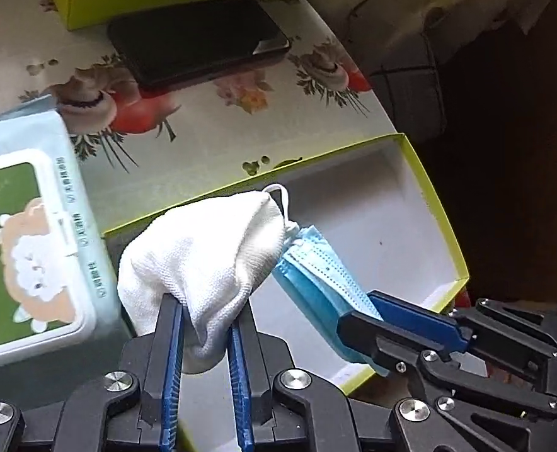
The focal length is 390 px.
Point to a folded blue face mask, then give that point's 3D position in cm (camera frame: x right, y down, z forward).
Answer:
(316, 275), at (1.9, 2.4, 18.5)

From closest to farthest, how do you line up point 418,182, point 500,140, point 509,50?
point 418,182, point 509,50, point 500,140

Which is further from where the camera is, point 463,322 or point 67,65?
point 67,65

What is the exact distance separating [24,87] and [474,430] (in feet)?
1.057

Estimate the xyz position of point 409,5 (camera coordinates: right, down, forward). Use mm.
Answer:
(188, -283, 434)

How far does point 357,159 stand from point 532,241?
2.671 feet

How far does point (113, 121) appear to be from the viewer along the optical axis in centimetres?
25.0

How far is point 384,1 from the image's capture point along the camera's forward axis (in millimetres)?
443

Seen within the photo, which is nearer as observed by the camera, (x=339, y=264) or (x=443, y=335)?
(x=443, y=335)

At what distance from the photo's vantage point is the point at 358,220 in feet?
1.070

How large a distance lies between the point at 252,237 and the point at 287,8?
369mm

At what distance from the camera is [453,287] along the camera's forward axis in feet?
1.099

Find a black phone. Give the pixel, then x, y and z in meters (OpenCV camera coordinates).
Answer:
[196, 43], at (-0.065, -0.155, 0.297)

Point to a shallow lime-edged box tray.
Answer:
[392,213]

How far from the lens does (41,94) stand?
0.746ft

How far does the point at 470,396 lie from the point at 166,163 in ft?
0.760

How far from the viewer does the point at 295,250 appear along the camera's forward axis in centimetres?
19.1

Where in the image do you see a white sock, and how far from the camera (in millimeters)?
(203, 250), 111 millimeters

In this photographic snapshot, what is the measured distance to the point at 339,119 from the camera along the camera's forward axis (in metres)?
0.362

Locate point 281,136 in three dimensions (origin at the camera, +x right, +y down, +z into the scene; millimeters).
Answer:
(4, -74, 319)

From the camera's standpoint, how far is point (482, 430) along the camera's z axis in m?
0.105
